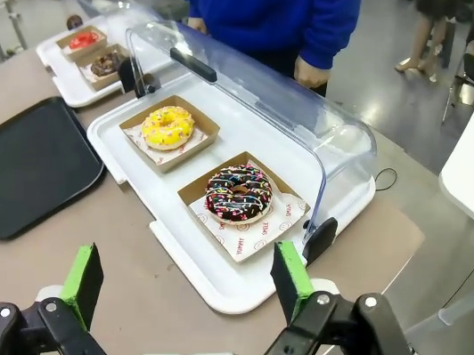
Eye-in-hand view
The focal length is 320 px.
<question>How far is the yellow donut at column 167, row 128 from the white display tray at column 231, row 286?</question>
<answer>28.7 centimeters</answer>
<question>Ignore everything else; how wide is the dark donut at column 233, row 205?</question>
<answer>8.9 centimeters</answer>
